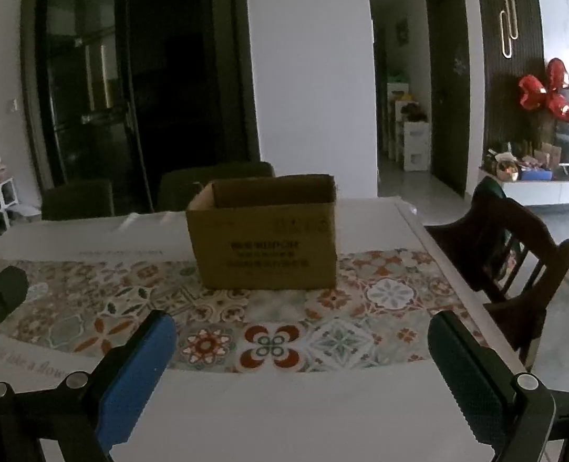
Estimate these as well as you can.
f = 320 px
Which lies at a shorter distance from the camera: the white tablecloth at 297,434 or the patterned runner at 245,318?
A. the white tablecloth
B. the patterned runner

A. the white tablecloth

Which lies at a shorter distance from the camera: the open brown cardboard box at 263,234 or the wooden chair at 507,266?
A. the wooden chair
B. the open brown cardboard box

B. the open brown cardboard box

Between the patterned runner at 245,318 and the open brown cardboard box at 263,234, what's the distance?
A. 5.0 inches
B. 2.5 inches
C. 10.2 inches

A. 5.0 inches

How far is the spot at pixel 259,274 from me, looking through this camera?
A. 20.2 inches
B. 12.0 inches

A. 20.2 inches

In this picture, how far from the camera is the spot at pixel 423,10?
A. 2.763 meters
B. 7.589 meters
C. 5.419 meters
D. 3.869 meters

A. 2.763 meters

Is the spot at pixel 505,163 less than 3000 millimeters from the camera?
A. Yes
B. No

A. Yes

